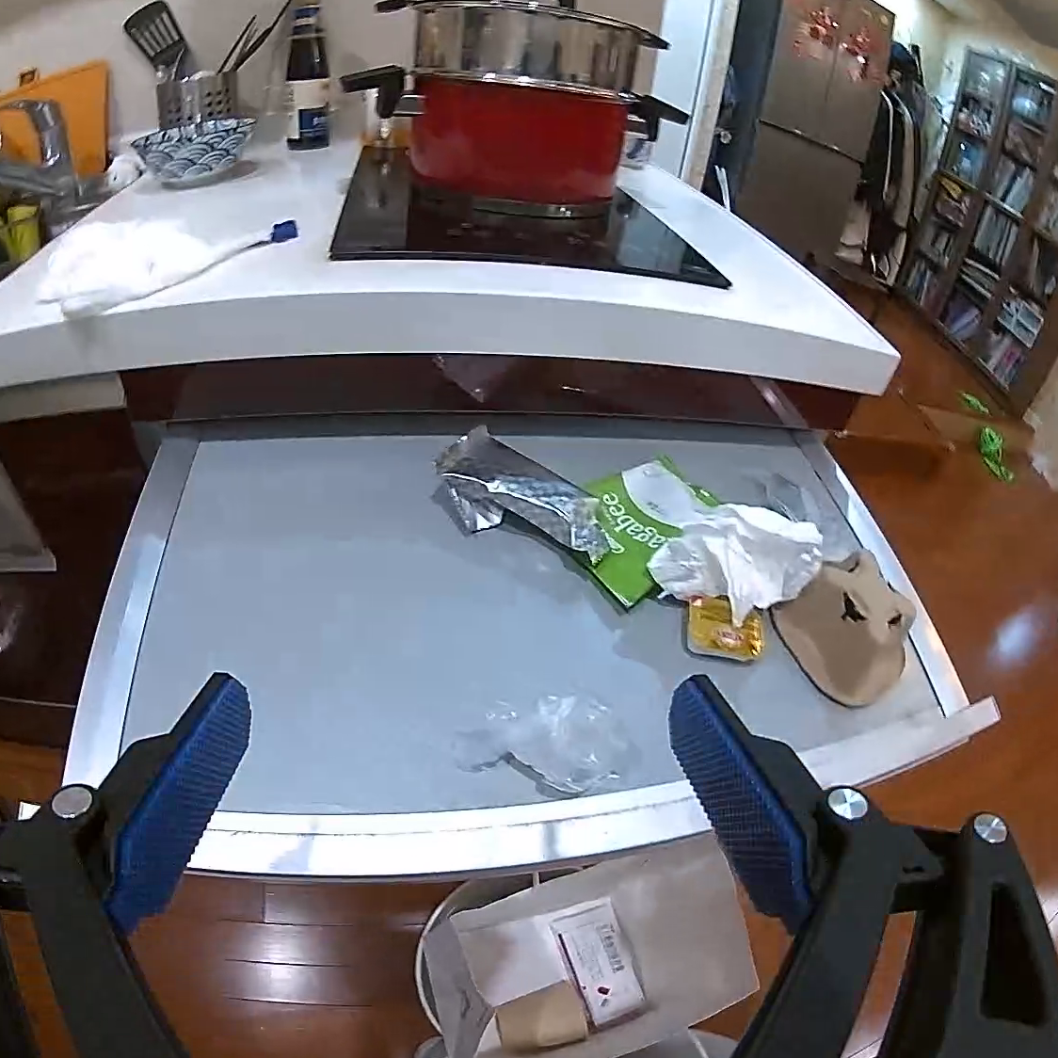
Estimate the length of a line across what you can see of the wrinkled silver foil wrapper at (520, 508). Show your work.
Real size ≈ 11.7 cm
Edges: (439, 456), (600, 559)
Size in the image = √((600 - 439)² + (559 - 456)²) = 191 px
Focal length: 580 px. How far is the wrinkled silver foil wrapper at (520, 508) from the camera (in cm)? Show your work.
Distance = focal length × real size / size in the image = 580 × 11.7 / 191 = 35.5 cm
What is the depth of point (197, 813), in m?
0.083
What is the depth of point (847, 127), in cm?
175.5
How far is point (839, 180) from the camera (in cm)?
198.4
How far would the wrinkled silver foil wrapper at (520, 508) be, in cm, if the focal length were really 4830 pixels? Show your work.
Distance = focal length × real size / size in the image = 4830 × 11.7 / 191 = 295.9 cm
